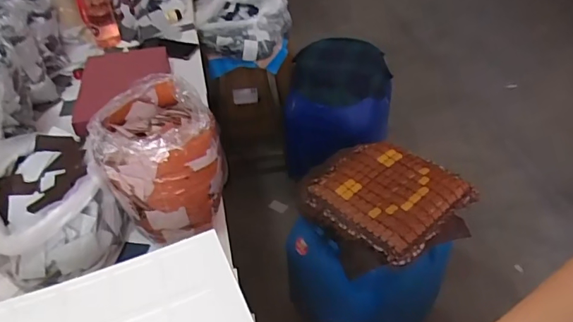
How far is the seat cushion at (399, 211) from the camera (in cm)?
111.2
